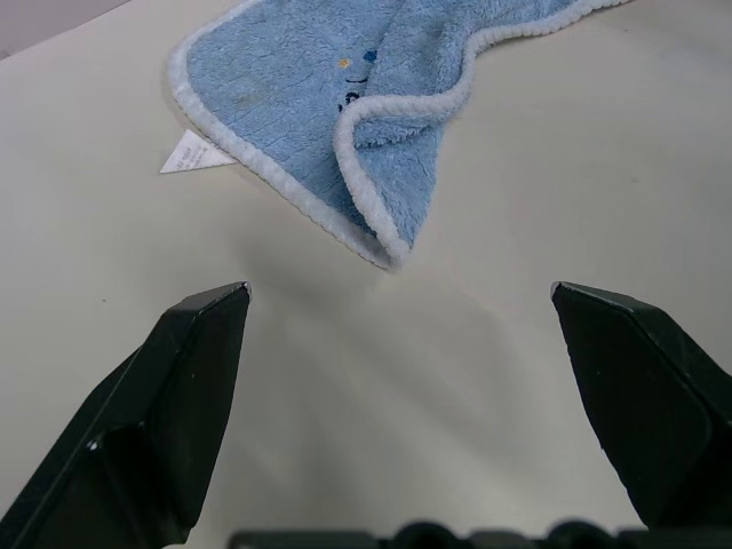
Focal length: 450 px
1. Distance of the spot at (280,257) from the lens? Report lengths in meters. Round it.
It's 0.18 meters away.
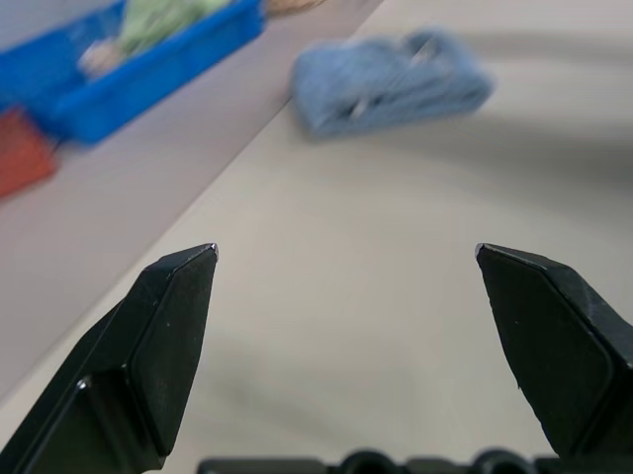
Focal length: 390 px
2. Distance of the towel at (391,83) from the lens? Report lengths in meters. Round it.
It's 0.36 meters away.
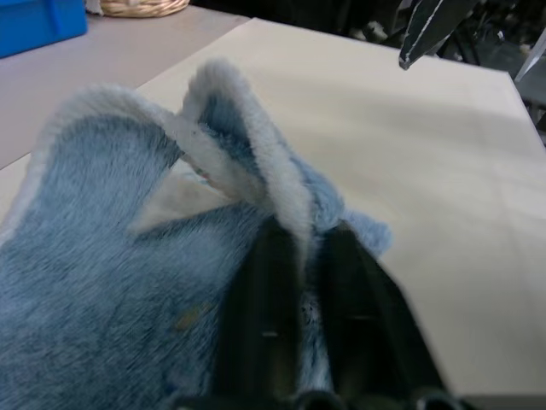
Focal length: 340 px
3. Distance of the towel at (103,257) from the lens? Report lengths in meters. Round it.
It's 0.10 meters away.
